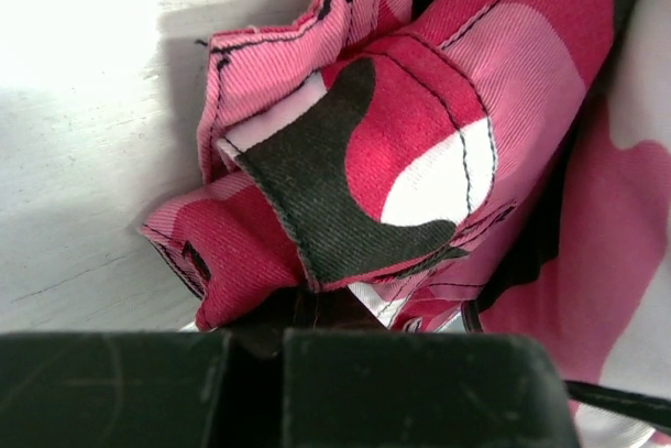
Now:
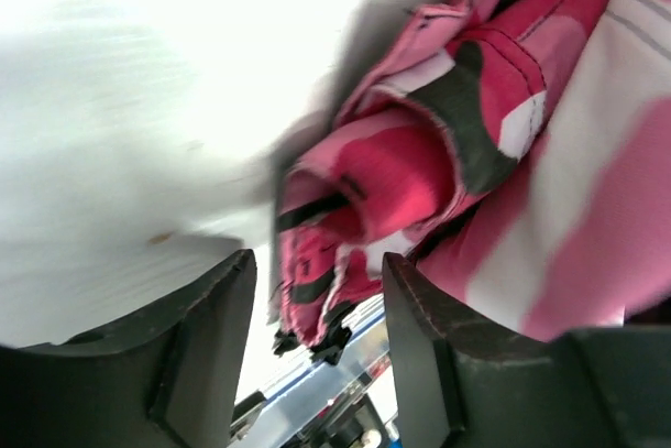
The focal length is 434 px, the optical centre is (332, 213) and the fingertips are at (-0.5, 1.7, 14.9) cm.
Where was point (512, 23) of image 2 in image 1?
[438, 20]
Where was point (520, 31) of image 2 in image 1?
[450, 31]
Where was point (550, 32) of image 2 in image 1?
[494, 30]
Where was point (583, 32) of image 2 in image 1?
[549, 24]
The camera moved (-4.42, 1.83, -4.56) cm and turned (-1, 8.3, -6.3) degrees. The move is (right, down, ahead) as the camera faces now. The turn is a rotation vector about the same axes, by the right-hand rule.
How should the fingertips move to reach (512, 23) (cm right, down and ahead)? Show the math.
In image 1: (438, 20)
Lens distortion: small
Corrected for the turn = (438, 20) rotated by (1, -8.3, 6.3) degrees = (394, 26)
Parallax in x = 394 − 512 = -118 px
Pixels from centre = 394 − 332 = 62 px
Depth = (focal length × move right − pixels from centre × move ahead) ÷ parallax = (434 × (-4.42) − 62 × (-4.56)) ÷ (-118) = (-1918.28 − (-282.72)) ÷ (-118) = -1635.56 ÷ (-118) = 13.9 cm
Right of the camera = (x − centre x) × depth ÷ focal length = (512 − 332) × 13.9 ÷ 434 = 5.8 cm
Down from the camera = (y − centre y) × depth ÷ focal length = (23 − 213) × 13.9 ÷ 434 = -6.1 cm
From the fingertips = (right, down, depth) − fingertips = (5.8, -6.1, 13.9) − (-0.5, 1.7, 14.9) = (6.3, -7.8, -1.0) cm
Between the fingers? no
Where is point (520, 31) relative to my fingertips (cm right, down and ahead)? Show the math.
In image 1: (450, 31)
Lens distortion: small
Corrected for the turn = (450, 31) rotated by (1, -8.3, 6.3) degrees = (404, 38)
Parallax in x = 404 − 520 = -116 px
Pixels from centre = 404 − 332 = 72 px
Depth = (focal length × move right − pixels from centre × move ahead) ÷ parallax = (434 × (-4.42) − 72 × (-4.56)) ÷ (-116) = (-1918.28 − (-328.32)) ÷ (-116) = -1589.96 ÷ (-116) = 13.7 cm
Right of the camera = (x − centre x) × depth ÷ focal length = (520 − 332) × 13.7 ÷ 434 = 5.9 cm
Down from the camera = (y − centre y) × depth ÷ focal length = (31 − 213) × 13.7 ÷ 434 = -5.7 cm
From the fingertips = (right, down, depth) − fingertips = (5.9, -5.7, 13.7) − (-0.5, 1.7, 14.9) = (6.4, -7.4, -1.2) cm
Between the fingers? no
